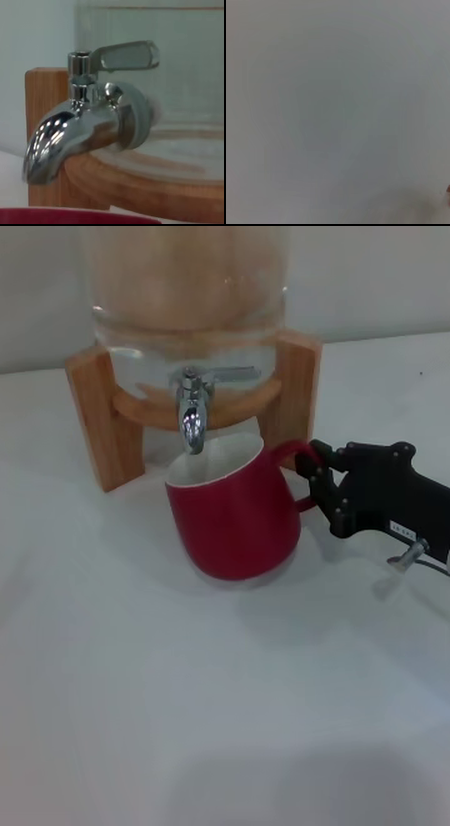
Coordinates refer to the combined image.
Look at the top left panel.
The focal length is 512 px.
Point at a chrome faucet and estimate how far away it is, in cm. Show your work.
Location: (81, 128)
Edge pixels: (65, 100), (146, 139)
Apparent span = √((146 − 65)² + (139 − 100)²) = 90 px
Real span ≈ 4.1 cm
Depth = focal length × real span / apparent span = 512 × 4.1 / 90 = 23.3 cm
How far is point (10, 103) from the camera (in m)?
0.600
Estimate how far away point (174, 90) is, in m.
0.234
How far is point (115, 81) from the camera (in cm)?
23.7
